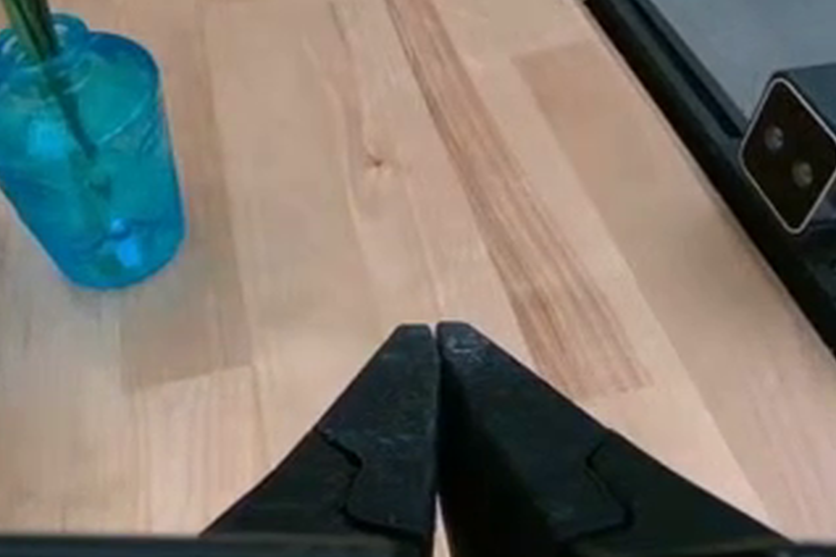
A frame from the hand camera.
1. Determine the physical width of the blue vase. Report lengths in metres.
0.064 m
2. Need the blue vase's length. Report lengths in metres.
0.105 m
3. Camera distance of the blue vase? Report lengths in metres.
0.282 m
